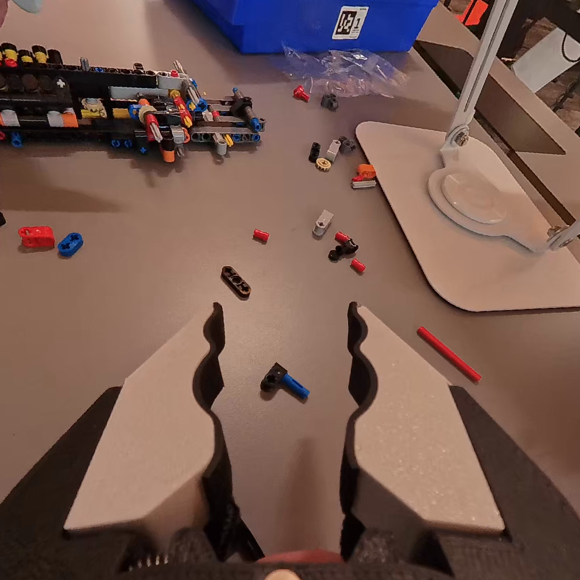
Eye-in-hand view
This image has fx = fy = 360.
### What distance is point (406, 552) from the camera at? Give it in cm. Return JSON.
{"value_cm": 6.0}

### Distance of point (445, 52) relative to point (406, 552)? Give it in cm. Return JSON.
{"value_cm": 68.5}

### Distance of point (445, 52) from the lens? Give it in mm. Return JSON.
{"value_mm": 590}

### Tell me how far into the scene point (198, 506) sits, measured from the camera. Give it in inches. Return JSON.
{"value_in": 2.5}

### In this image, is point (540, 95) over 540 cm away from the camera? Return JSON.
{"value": false}

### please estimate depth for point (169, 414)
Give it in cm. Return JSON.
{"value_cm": 7.9}

